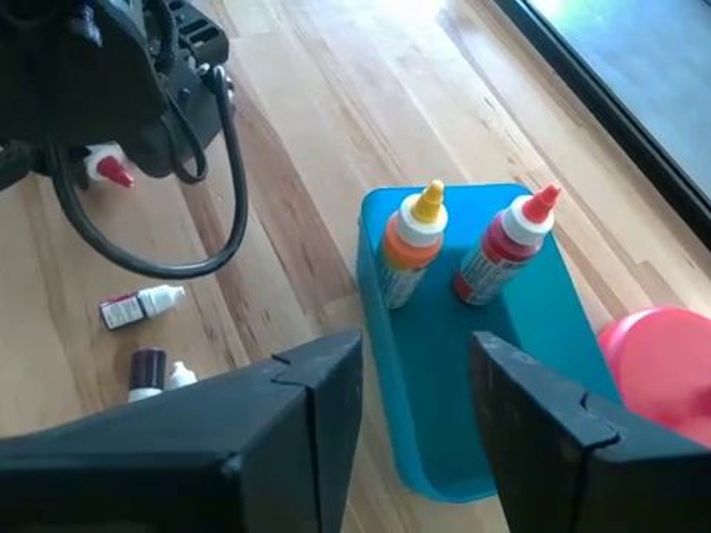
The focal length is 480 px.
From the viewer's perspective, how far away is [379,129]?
1.392ft

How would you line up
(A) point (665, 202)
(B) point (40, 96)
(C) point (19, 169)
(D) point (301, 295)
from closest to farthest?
(B) point (40, 96)
(C) point (19, 169)
(D) point (301, 295)
(A) point (665, 202)

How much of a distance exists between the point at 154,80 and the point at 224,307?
176 mm

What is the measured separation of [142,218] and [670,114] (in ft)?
7.506

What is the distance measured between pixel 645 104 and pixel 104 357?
229.4 centimetres

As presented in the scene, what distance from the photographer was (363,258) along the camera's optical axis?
315 mm

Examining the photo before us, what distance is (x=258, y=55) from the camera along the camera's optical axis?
44.1 centimetres

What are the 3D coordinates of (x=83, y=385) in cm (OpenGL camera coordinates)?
(-15.8, -6.9, -28.5)

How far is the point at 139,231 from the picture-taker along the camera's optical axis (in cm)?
33.8

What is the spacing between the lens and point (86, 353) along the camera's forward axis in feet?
0.965

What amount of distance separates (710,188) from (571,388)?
221.6 cm

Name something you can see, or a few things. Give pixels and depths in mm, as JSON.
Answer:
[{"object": "red bottle", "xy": [504, 247], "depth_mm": 292}, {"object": "orange bottle", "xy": [411, 243], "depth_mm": 268}]

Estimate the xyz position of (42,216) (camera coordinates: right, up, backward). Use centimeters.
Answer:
(-21.0, 3.3, -33.0)

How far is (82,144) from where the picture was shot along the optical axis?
0.187 meters

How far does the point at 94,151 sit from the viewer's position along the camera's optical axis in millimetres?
321

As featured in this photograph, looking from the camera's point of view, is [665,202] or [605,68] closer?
[665,202]

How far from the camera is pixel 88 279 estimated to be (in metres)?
0.316

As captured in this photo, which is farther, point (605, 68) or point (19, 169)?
point (605, 68)
